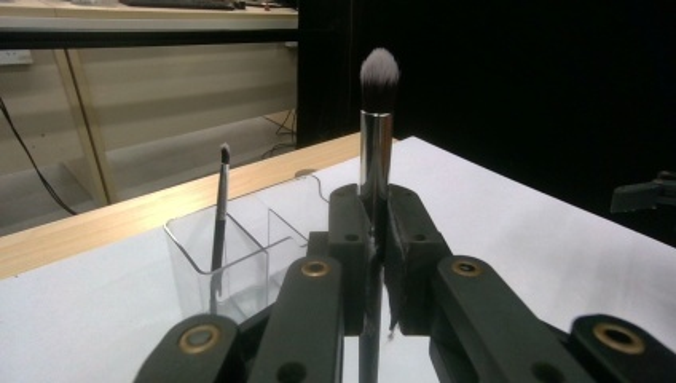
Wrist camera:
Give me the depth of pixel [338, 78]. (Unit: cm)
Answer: 149.1 centimetres.
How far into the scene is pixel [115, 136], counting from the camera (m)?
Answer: Looks like 1.334 metres.
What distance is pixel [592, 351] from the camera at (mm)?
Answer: I'd estimate 52 millimetres.
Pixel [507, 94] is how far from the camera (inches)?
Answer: It's 39.6 inches away.
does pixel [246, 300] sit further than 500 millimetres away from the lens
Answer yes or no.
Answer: No.
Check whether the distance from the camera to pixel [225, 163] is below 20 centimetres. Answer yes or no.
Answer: No.
